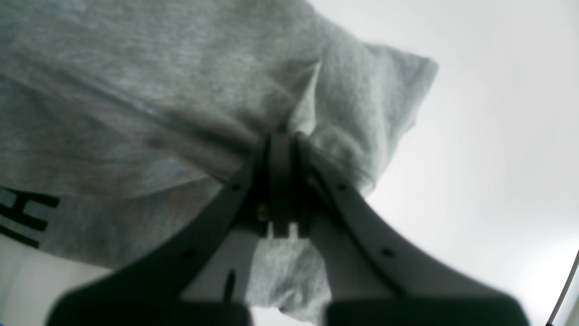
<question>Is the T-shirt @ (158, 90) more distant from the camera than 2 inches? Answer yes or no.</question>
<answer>Yes.</answer>
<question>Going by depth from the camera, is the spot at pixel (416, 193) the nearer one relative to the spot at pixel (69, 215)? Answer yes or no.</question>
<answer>No.</answer>
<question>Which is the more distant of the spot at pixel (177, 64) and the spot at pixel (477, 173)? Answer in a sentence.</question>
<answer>I'd go with the spot at pixel (477, 173).</answer>
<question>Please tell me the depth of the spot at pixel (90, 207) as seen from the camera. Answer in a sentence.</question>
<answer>That's 4.8 inches.</answer>
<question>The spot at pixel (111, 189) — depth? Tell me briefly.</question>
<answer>About 4.7 inches from the camera.</answer>
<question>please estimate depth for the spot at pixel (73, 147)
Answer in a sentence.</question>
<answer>It's about 4.6 inches away.</answer>
